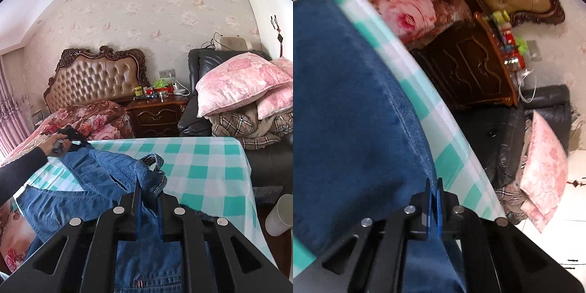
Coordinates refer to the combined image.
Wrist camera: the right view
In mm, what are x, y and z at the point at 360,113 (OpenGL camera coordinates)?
(-76, 33, -116)

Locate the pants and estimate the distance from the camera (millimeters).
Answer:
[334,113], 99 millimeters

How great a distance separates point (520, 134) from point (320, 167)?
0.799m

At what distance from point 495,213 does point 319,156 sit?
1.466ft

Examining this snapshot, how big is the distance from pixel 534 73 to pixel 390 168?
119.6 cm

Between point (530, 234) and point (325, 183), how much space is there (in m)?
1.353

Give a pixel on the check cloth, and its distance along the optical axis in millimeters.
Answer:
(449,157), 215 millimeters

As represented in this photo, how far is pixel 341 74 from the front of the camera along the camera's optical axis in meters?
0.098

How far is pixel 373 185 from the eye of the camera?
125 mm

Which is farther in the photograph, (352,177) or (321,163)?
(352,177)

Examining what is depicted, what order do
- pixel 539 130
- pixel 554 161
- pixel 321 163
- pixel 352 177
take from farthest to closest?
pixel 539 130
pixel 554 161
pixel 352 177
pixel 321 163

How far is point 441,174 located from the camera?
204 mm

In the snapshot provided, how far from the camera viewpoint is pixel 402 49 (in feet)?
0.488

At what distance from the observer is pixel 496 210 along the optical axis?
38.2cm

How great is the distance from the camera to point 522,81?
74.2cm

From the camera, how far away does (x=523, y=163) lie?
0.604 m

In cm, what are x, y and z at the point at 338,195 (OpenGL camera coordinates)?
(-9.6, -4.6, -10.0)

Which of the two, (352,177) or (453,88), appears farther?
(453,88)

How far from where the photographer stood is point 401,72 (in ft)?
0.498
